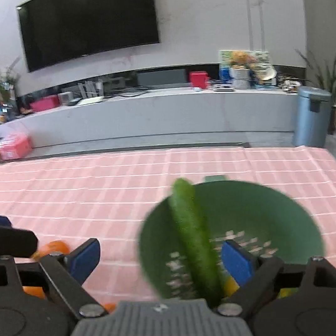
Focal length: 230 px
Q1. Work out how far the green colander bowl at [275, 207] is from the camera's viewpoint. [cm] Leave out the unit.
A1. 27

Q2. Work out how far the low white bench at [165, 113] is from the camera's viewpoint. [cm] Leave out the unit.
A2. 168

Q3. Work out how far the cucumber at [194, 242] is from the camera's viewpoint. [cm] Leave out the unit.
A3. 24

Q4. Work out how far the surface at [6, 233] is from the camera's viewpoint. [cm] Leave out the unit.
A4. 12

